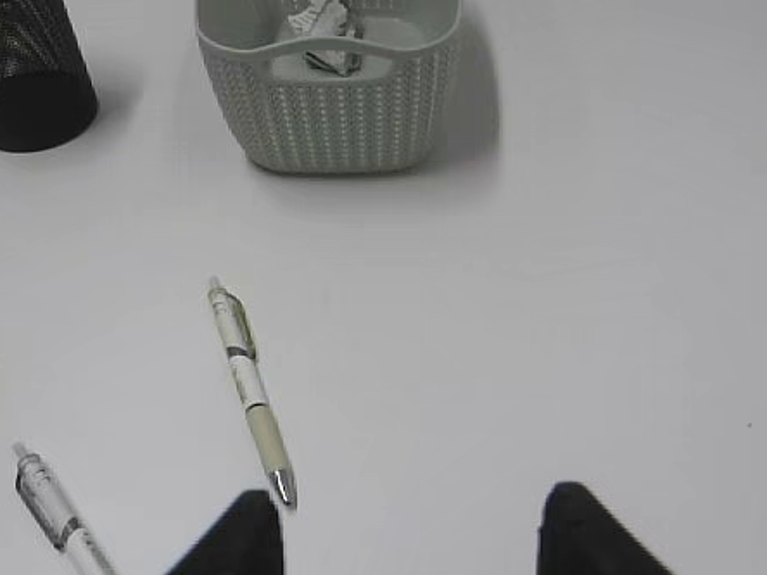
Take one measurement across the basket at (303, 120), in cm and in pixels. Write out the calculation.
Physical span: about 13.3 cm
Edge pixels: (213, 84), (451, 84)
Apparent span = 451 - 213 = 238 px
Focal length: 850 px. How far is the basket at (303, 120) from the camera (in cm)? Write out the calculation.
Depth = focal length * physical span / apparent span = 850 * 13.3 / 238 = 47.5 cm
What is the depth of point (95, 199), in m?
0.50
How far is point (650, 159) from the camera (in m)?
0.53
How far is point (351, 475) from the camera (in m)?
0.39
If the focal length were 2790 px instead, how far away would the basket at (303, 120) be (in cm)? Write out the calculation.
Depth = focal length * physical span / apparent span = 2790 * 13.3 / 238 = 155.9 cm
